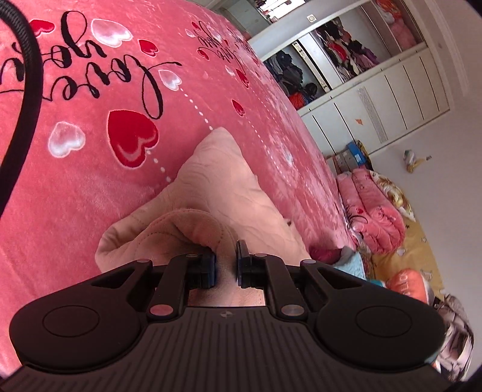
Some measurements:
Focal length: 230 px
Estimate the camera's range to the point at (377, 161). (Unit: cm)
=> 211.0 cm
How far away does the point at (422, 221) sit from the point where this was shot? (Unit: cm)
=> 129.5 cm
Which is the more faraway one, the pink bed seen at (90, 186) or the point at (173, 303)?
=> The pink bed seen at (90, 186)
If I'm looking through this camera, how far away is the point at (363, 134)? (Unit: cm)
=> 212.2 cm
